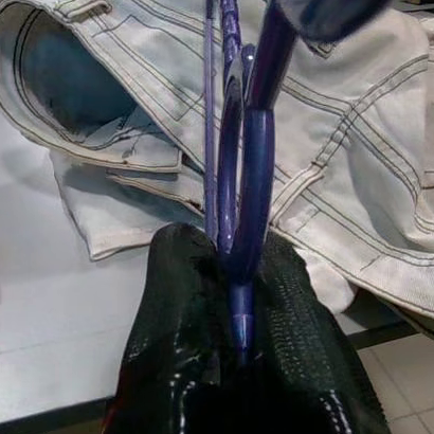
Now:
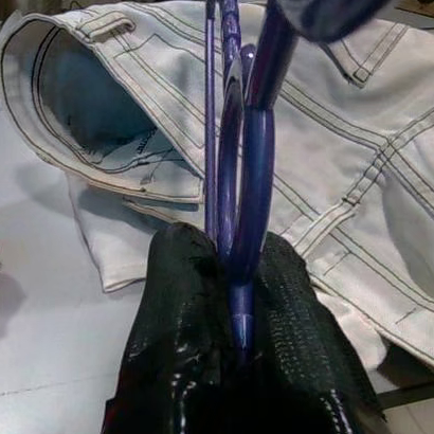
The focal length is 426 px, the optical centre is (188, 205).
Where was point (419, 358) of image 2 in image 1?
[381, 296]
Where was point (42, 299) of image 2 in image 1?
[33, 269]
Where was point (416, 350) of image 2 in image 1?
[378, 290]
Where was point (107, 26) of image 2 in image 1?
[84, 7]
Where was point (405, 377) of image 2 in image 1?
[371, 317]
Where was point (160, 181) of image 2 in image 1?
[141, 153]
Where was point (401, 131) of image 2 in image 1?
[363, 97]
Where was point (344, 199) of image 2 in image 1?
[313, 163]
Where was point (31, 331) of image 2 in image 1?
[23, 298]
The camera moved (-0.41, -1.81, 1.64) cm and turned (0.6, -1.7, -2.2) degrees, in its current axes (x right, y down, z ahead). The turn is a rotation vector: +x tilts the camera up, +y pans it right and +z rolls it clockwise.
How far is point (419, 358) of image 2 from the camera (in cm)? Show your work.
In image 1: (381, 296)
Lens distortion: small
With the camera's turn undone = (381, 296) rotated by (-0.6, 1.7, 2.2) degrees = (393, 310)
Parallax in y = 310 - 358 = -48 px
Pixels from centre = 310 - 205 = 105 px
Depth = (focal length · move down - pixels from centre · move ahead) / parallax = (426 · (-1.81) - 105 · 1.64) / (-48) = (-771.06 - 172.2) / (-48) = -943.26 / (-48) = 19.7 cm
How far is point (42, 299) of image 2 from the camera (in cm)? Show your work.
In image 1: (33, 269)
Lens distortion: small
With the camera's turn undone = (33, 269) rotated by (-0.6, 1.7, 2.2) degrees = (45, 267)
Parallax in y = 267 - 299 = -32 px
Pixels from centre = 267 - 205 = 62 px
Depth = (focal length · move down - pixels from centre · move ahead) / parallax = (426 · (-1.81) - 62 · 1.64) / (-32) = (-771.06 - 101.68) / (-32) = -872.74 / (-32) = 27.3 cm
